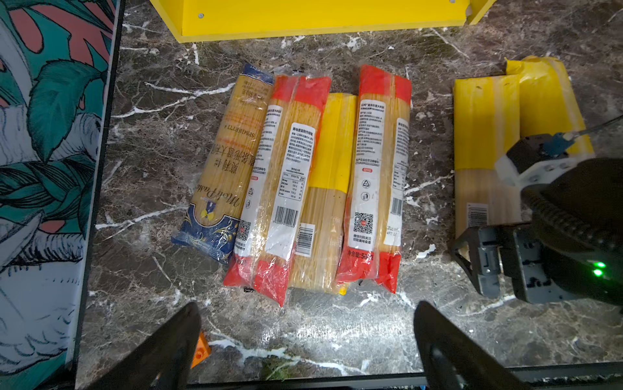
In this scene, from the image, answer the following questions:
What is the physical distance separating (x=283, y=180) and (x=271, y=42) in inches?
9.53

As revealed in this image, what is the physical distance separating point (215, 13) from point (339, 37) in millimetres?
213

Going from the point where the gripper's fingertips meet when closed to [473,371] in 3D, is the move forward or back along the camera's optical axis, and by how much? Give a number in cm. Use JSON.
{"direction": "back", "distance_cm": 3.2}

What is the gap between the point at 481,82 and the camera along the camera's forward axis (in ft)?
1.071

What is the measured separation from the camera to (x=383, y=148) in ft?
0.954

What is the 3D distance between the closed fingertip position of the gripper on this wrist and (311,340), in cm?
23.3

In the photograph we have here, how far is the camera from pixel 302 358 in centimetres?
28.2

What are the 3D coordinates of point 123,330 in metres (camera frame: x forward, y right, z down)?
(0.288, -0.241, 0.175)

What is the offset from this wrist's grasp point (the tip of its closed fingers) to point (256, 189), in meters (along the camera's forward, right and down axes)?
(0.186, -0.063, -0.050)

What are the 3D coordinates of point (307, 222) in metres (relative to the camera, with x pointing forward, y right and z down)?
(0.282, 0.002, 0.040)

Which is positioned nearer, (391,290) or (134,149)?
(391,290)

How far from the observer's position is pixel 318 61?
36.3 centimetres

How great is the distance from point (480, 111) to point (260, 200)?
1.104ft

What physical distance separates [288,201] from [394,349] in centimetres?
22.6

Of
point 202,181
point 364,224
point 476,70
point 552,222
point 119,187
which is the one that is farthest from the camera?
point 476,70

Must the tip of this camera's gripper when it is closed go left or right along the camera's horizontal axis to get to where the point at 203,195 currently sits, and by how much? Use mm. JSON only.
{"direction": "left", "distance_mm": 135}

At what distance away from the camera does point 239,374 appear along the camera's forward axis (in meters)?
0.279

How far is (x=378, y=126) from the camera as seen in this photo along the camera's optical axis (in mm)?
296

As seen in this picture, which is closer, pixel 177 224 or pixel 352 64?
pixel 177 224

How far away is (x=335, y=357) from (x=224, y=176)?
0.866ft

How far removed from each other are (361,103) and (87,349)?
47.6 cm

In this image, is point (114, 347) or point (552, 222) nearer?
point (552, 222)

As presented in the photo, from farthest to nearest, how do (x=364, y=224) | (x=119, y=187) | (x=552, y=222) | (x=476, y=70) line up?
1. (x=476, y=70)
2. (x=119, y=187)
3. (x=364, y=224)
4. (x=552, y=222)

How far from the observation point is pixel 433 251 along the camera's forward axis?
30.4cm

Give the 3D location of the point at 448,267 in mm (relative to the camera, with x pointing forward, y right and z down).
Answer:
(300, 197, 101)

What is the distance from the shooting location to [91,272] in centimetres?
30.2

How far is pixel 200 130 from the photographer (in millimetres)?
341
